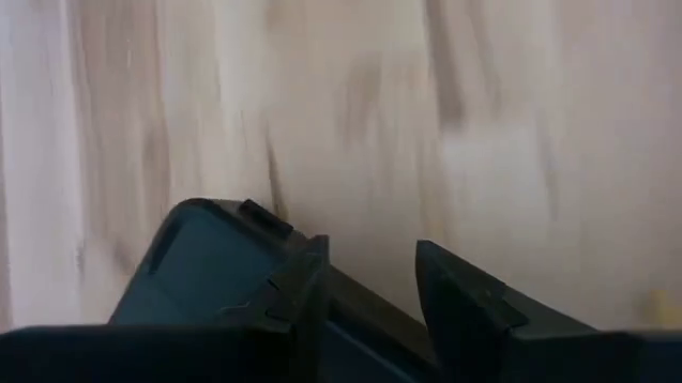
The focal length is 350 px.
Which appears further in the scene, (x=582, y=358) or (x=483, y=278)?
(x=483, y=278)

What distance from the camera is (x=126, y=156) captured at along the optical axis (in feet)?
0.517

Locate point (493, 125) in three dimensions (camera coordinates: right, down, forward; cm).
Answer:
(5.3, -2.3, 12.1)

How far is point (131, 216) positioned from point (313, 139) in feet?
0.305

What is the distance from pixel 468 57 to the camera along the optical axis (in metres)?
0.123

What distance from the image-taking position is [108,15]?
16.0cm

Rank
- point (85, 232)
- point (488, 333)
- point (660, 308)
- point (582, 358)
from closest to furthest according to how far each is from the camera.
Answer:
point (582, 358)
point (488, 333)
point (660, 308)
point (85, 232)

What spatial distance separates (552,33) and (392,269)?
99mm

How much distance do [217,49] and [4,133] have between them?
12.6 cm

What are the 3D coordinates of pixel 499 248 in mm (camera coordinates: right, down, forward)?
(55, 20, 120)

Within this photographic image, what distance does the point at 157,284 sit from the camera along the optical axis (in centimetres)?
12.0

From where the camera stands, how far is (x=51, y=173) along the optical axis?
168mm

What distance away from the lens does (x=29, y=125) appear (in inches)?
6.75

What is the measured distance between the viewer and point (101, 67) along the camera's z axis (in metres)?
0.161

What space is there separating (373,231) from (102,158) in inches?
5.15

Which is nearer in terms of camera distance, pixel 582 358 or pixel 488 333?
pixel 582 358

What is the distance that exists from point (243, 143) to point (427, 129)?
0.243 feet

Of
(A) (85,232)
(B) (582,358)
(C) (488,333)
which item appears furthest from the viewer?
(A) (85,232)

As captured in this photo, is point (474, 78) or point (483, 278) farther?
point (474, 78)

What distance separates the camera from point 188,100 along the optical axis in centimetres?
15.0

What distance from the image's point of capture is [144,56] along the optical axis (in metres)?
0.156

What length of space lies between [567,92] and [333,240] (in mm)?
97

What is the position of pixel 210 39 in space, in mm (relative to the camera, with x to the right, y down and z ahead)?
(-56, -65, 147)
